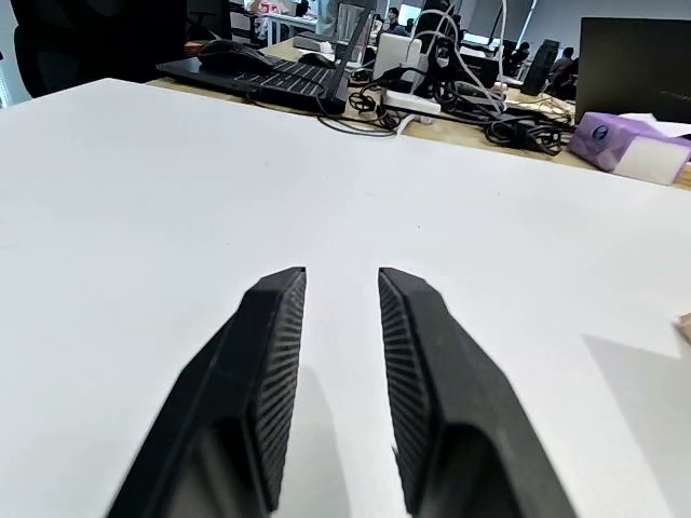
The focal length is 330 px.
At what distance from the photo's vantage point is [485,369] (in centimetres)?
6.2

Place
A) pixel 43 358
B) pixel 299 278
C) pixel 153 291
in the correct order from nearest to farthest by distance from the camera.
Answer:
pixel 299 278
pixel 43 358
pixel 153 291

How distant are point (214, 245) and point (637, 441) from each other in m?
0.220

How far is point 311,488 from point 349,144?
1.192 feet

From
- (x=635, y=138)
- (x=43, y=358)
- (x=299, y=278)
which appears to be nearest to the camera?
(x=299, y=278)

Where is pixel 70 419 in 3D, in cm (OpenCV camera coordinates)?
(-8.7, 4.8, 10.4)

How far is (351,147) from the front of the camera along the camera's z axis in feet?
1.262

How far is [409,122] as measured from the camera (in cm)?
56.8

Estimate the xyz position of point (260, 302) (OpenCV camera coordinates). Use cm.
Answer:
(-1.9, 0.8, 7.2)

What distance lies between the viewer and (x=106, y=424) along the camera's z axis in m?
0.105

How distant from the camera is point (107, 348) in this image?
127 mm

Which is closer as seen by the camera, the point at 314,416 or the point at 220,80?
the point at 314,416

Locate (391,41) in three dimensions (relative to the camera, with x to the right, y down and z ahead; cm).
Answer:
(9.1, -43.5, 63.0)

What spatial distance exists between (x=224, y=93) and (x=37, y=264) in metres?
0.433

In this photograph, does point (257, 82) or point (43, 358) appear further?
point (257, 82)

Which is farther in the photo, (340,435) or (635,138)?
(635,138)

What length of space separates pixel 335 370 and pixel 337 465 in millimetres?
36

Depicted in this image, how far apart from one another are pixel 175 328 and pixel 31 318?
2.17 inches

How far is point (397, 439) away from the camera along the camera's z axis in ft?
0.233

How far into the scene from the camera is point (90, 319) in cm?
13.6

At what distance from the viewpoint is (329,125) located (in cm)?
44.4

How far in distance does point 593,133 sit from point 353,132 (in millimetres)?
414

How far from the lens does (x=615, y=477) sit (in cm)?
11.5
